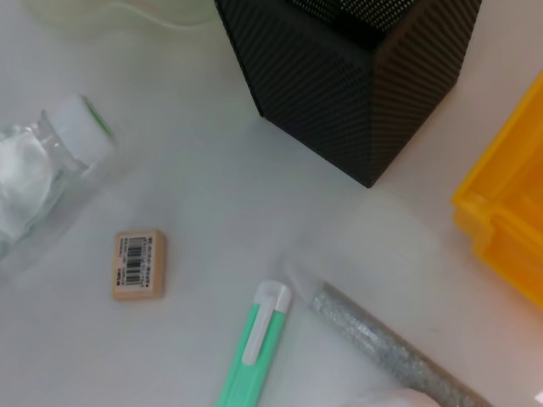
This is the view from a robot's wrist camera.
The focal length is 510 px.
**From where the camera stands, is the point at (498, 231) or the point at (120, 315) closer?**
The point at (498, 231)

**Depth to the eraser @ (137, 265), please. Round it.**
24 centimeters

**Compute the depth of the point at (435, 214) in camera coordinates. Round it.**
24 centimeters

